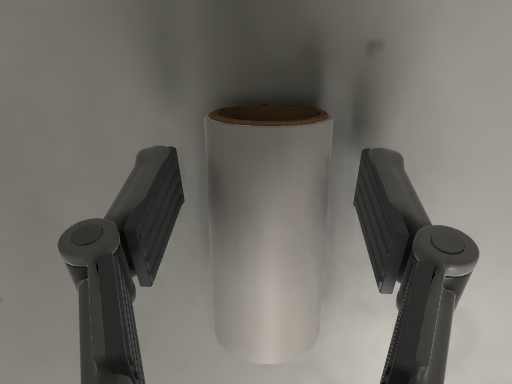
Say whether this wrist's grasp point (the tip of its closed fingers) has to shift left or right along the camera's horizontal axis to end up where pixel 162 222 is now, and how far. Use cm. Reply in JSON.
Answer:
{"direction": "left", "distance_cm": 3.4}

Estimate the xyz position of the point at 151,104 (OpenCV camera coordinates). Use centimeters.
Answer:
(-4.8, -4.0, 18.0)

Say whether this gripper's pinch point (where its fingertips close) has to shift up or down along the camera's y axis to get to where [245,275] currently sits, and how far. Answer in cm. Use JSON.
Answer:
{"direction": "down", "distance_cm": 3.0}

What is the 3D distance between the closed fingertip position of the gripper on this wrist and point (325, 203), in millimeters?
25

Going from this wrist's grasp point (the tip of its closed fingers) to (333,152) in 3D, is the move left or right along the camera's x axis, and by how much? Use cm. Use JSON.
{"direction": "right", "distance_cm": 2.9}

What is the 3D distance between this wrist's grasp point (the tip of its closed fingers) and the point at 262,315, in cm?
4.7

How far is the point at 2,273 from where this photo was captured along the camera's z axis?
242 mm

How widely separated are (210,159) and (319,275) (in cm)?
6.3

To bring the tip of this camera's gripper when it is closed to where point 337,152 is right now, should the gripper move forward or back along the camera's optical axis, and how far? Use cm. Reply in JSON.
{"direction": "forward", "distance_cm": 3.0}

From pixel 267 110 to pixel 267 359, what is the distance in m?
0.100

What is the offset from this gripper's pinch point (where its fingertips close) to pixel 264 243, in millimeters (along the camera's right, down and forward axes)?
(-1, 18, 0)

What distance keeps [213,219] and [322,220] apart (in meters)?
0.041

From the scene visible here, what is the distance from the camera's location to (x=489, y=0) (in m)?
0.136

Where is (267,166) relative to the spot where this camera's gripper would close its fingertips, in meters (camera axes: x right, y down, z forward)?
(0.000, -0.008, -0.009)

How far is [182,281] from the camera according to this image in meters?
0.210

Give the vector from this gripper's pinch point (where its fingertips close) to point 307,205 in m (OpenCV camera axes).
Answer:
(0.014, 0.005, 0.000)

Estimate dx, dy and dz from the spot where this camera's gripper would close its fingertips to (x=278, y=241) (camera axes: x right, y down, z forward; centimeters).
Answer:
(0.4, 1.7, 0.0)

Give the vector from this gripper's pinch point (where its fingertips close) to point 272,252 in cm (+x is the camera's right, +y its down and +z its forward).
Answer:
(0.2, 2.1, 0.1)

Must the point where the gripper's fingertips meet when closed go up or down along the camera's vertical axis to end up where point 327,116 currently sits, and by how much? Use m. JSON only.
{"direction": "up", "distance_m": 0.027}

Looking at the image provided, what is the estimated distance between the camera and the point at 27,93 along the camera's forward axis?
194 mm
